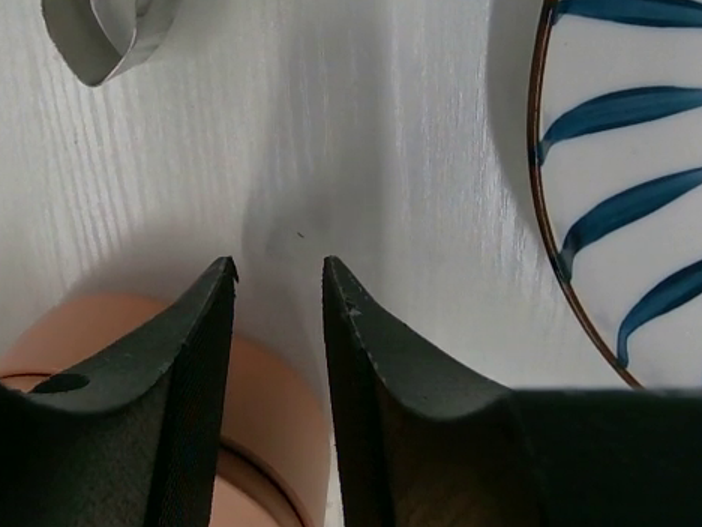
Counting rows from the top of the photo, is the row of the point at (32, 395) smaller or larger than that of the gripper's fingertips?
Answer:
larger
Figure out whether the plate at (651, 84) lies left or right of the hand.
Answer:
right
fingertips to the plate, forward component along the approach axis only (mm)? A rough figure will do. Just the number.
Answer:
15
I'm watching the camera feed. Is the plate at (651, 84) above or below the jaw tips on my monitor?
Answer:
above
